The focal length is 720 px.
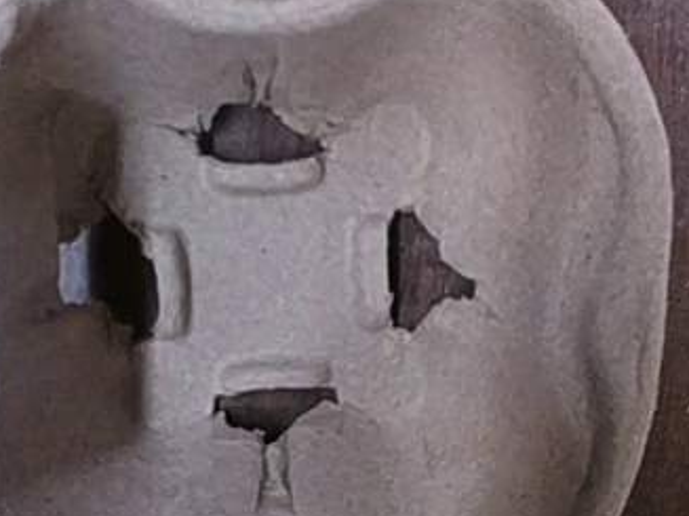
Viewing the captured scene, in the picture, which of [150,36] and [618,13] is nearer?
[150,36]

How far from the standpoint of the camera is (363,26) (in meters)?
0.085

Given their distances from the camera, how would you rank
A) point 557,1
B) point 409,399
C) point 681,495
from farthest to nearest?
point 681,495
point 409,399
point 557,1

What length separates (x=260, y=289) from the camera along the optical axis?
0.119 metres

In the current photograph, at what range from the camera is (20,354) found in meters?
0.092

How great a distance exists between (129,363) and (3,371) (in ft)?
0.097

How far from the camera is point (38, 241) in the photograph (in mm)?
101

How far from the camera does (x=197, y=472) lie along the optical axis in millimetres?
108

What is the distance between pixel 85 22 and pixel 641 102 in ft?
0.223

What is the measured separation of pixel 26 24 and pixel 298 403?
76 mm

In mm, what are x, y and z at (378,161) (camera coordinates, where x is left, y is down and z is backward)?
(-6, -16, -117)

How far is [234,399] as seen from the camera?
0.394 feet

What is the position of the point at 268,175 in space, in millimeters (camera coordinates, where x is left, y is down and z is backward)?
(12, -14, -117)

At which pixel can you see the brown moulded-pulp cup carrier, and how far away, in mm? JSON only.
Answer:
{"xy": [281, 306], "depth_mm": 120}

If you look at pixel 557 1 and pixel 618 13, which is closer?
pixel 557 1

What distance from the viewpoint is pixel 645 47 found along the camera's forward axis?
13.0 centimetres

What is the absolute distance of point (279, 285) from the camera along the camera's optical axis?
12.0 cm
